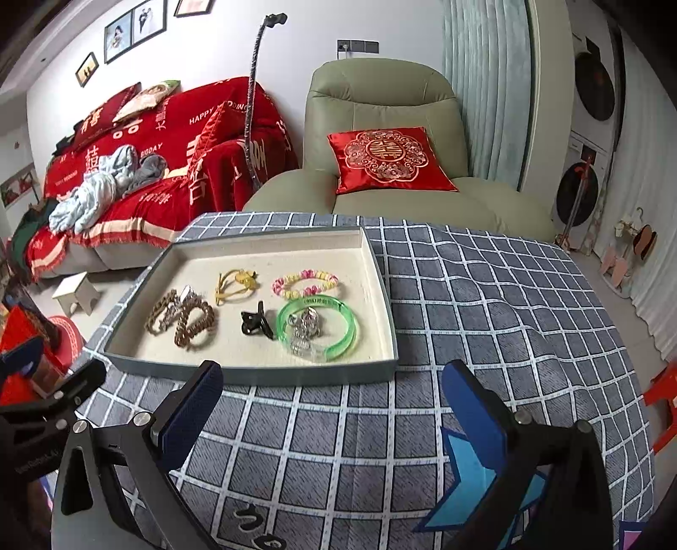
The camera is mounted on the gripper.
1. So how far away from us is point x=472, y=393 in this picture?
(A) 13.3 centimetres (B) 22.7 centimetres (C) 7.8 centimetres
C
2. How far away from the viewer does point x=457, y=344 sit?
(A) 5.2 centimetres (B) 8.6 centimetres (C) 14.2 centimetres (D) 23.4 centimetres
D
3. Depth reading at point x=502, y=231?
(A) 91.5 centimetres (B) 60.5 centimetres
B
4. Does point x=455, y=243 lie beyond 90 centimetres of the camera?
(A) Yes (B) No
B
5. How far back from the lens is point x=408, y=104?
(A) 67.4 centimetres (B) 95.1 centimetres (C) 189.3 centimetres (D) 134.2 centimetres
B
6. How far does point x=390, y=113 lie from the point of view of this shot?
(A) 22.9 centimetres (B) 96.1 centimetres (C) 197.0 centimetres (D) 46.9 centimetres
B
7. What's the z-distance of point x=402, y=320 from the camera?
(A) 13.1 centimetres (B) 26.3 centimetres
B
